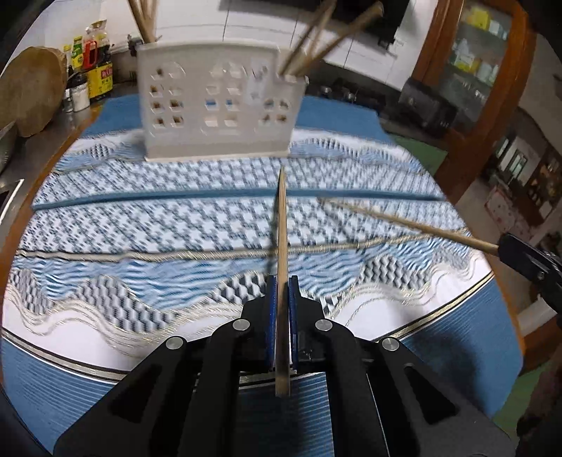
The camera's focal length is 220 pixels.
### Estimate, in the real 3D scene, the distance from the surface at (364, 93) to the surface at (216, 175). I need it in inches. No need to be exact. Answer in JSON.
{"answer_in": 36}

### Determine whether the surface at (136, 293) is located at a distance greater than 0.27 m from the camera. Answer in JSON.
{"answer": false}

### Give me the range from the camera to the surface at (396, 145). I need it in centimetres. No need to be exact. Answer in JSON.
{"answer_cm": 43}

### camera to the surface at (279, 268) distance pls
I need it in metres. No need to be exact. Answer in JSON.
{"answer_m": 0.14}

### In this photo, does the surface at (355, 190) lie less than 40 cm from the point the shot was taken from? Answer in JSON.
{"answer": true}

